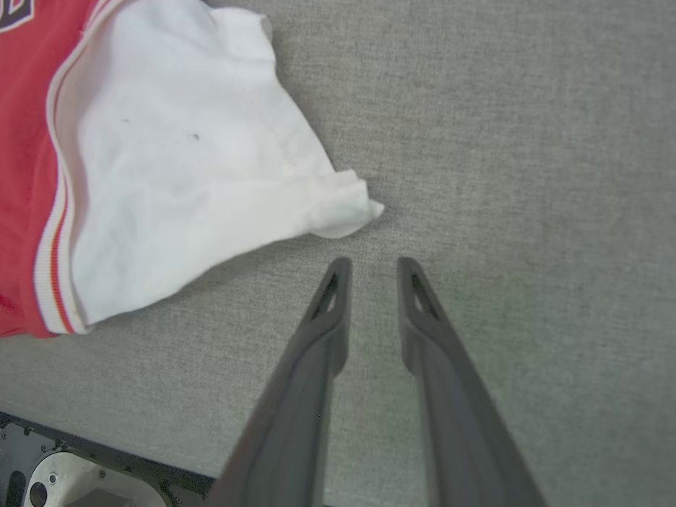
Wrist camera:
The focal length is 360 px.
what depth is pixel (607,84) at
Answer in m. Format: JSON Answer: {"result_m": 0.121}
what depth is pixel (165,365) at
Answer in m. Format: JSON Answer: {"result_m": 0.159}
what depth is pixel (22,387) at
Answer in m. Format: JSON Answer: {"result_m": 0.177}
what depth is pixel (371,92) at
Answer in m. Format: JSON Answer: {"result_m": 0.140}
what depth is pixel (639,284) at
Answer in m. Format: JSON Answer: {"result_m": 0.117}
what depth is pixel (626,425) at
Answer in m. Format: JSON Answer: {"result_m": 0.117}
